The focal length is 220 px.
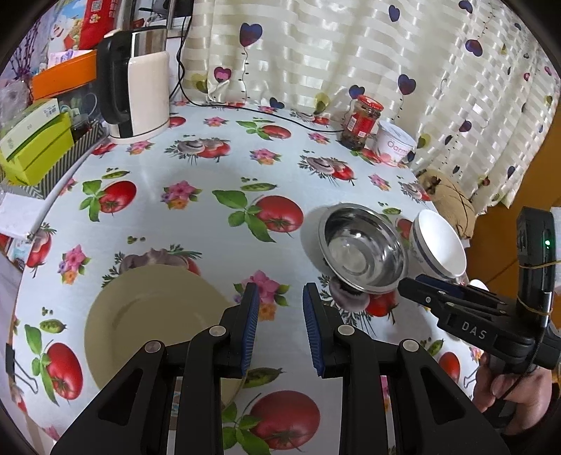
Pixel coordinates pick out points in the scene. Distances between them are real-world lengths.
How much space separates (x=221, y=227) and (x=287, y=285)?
105 millimetres

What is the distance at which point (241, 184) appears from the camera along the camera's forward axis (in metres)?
0.310

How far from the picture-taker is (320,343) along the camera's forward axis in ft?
0.239

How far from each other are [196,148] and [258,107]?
26.9cm

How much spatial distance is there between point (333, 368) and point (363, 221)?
24.2 centimetres

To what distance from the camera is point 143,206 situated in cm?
24.9

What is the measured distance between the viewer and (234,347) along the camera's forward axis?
7.3 centimetres

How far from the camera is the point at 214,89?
1.513 feet

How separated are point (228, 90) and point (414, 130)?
527 mm

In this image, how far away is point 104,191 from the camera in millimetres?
246

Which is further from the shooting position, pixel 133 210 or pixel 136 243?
pixel 133 210

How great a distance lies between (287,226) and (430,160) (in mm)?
662

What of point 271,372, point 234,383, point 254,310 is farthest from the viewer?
point 271,372

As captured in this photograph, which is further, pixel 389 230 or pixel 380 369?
pixel 389 230

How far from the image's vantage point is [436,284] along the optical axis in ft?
0.557

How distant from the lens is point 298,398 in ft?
0.526

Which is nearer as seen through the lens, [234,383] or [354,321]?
[234,383]

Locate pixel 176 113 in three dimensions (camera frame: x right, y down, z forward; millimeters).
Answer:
(-252, -298, 425)

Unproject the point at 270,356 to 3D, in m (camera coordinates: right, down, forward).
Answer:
(-0.008, 0.115, 0.182)

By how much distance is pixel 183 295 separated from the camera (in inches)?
6.78

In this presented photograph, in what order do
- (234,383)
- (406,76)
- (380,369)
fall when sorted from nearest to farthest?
(380,369), (234,383), (406,76)

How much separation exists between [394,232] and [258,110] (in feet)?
1.504

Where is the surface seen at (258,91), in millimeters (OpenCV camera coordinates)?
(-52, -377, 473)
